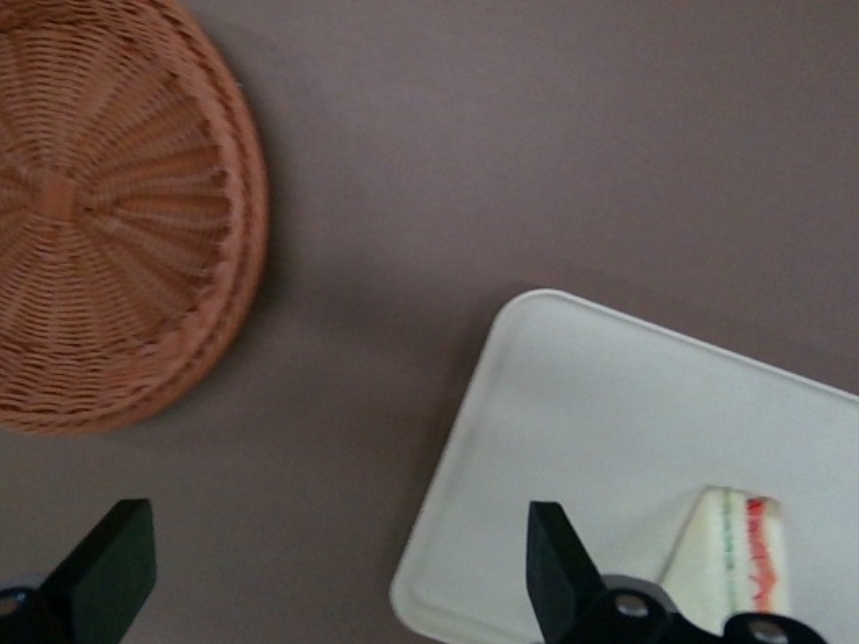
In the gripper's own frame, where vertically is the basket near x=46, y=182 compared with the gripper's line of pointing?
8.9 centimeters up
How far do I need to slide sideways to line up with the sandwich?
23.9 centimeters right
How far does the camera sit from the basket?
41.3 centimeters
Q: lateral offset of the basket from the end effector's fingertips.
21.3 centimeters left
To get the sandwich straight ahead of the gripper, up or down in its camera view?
Down
